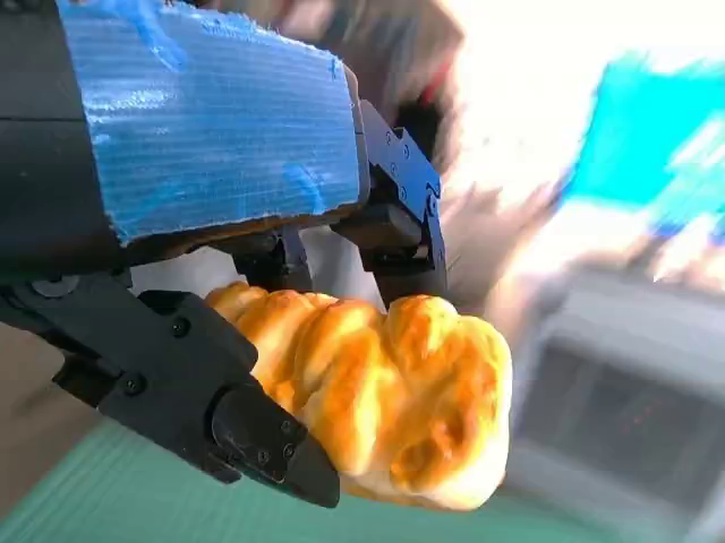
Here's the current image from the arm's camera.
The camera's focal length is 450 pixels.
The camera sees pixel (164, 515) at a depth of 0.270m.
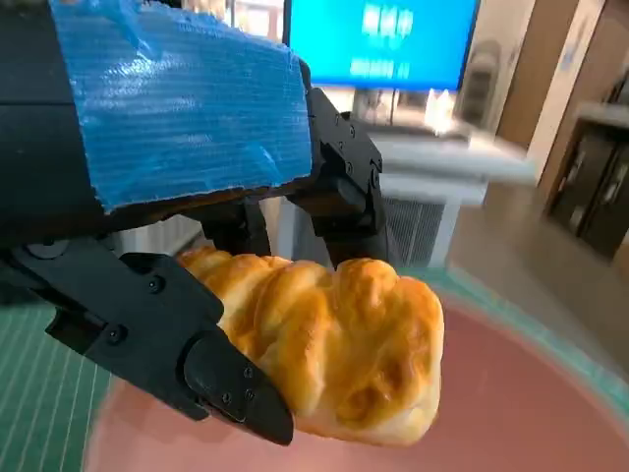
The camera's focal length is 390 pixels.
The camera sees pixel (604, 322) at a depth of 1.719m.
